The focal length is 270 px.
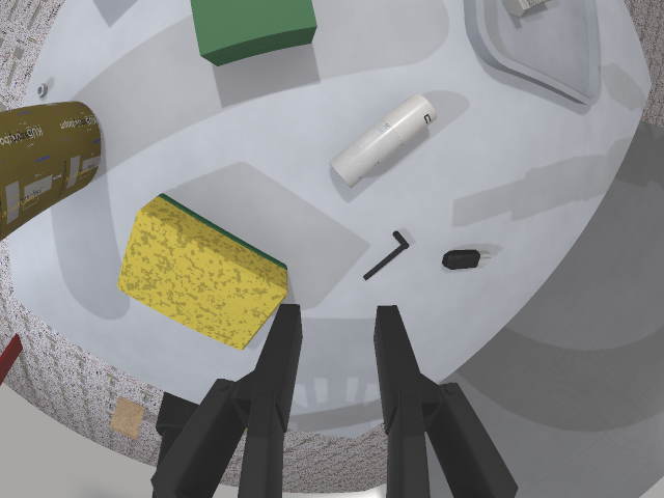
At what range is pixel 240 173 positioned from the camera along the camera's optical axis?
15.6 centimetres

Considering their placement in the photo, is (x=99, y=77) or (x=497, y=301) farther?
(x=497, y=301)

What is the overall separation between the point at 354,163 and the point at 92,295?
25.4cm

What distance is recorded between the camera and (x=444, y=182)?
18.0 centimetres

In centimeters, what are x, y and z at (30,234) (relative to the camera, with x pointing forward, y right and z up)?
(13.5, -28.3, 1.3)

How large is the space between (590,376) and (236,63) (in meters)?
0.503

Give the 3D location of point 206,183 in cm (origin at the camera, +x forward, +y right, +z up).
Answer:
(15.5, -8.0, 4.2)

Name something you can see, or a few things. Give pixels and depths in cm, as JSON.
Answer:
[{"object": "plug", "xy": [466, 258], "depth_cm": 20.3}, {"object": "sponge", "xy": [200, 273], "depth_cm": 14.7}, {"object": "hex key", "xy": [389, 256], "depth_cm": 19.9}, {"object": "battery", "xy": [383, 139], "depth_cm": 14.0}, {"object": "bolt", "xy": [517, 11], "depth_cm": 10.5}]

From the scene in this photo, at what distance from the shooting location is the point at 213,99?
0.131 metres

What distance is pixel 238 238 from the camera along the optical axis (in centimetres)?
17.5

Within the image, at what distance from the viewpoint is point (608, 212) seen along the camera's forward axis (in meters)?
0.273

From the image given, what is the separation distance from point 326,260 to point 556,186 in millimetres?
241

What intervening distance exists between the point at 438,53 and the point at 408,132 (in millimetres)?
67

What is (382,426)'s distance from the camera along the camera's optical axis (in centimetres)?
195.9

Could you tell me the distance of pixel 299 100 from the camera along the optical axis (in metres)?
0.140

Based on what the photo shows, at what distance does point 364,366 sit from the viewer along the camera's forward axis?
0.269 metres

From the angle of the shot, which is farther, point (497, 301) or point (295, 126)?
point (497, 301)

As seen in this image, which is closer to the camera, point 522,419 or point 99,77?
point 99,77
